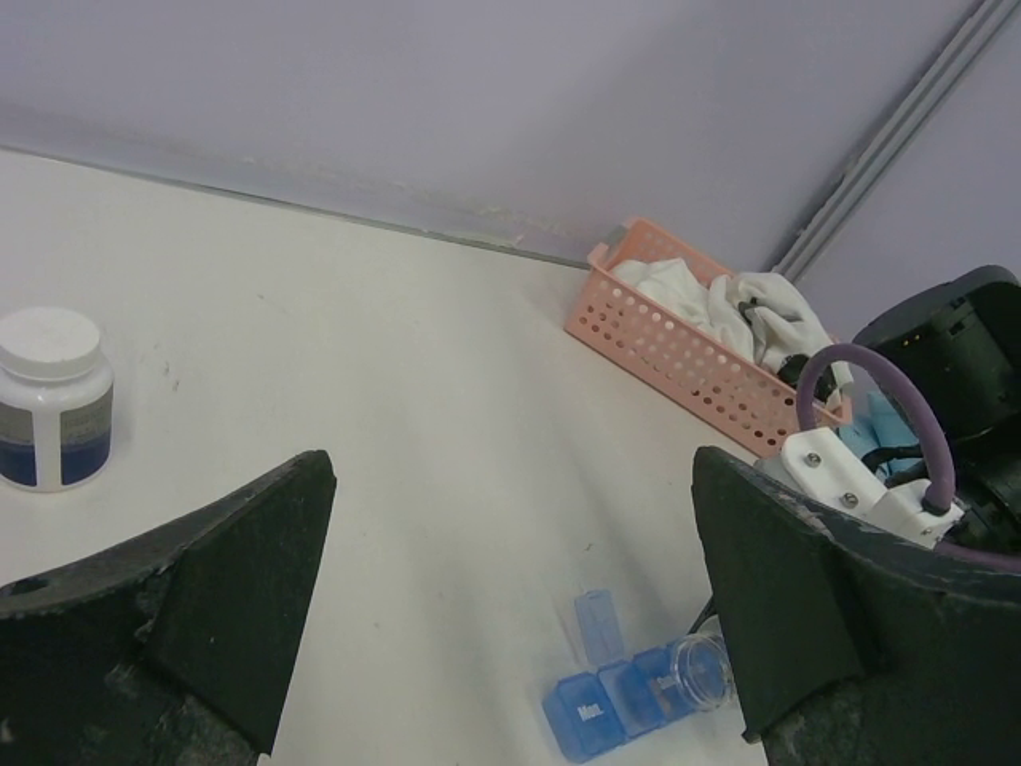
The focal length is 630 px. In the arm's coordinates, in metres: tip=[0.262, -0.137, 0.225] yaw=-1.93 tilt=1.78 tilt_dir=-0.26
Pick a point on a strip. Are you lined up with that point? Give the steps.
Strip: pixel (611, 706)
Spot straight below the gripper: below the image
Offset right in the image ≈ 0.141 m
Offset up in the image ≈ 0.051 m
Image right, in the arm's axes = (cos(yaw), sin(yaw)) = (cos(-1.93), sin(-1.93)) = (-0.352, -0.936)
Image up, in the arm's axes = (-sin(yaw), cos(yaw)) = (0.936, -0.352)
Move = offset right × image right + offset up × image up = 0.141 × (-0.352, -0.936) + 0.051 × (0.936, -0.352) = (-0.002, -0.150) m
Goal = tip + move = (0.262, -0.137) + (-0.002, -0.150) = (0.260, -0.287) m
Distance to move = √((-0.002)² + (-0.150)²) = 0.150 m
Lined up (within 0.02 m)? 0.150 ≥ 0.02, so no
